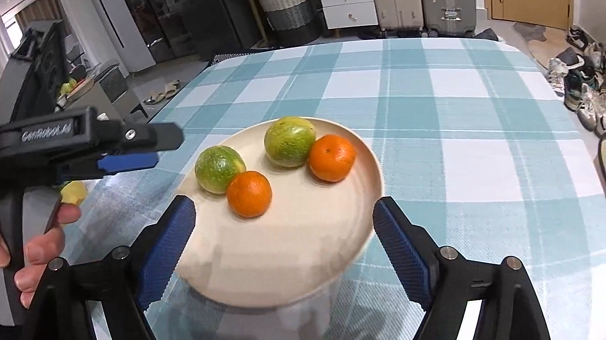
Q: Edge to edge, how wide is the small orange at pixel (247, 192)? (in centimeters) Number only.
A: 3.9
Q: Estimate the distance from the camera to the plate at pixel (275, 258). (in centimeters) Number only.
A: 18.6
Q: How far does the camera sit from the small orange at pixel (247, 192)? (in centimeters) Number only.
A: 20.6
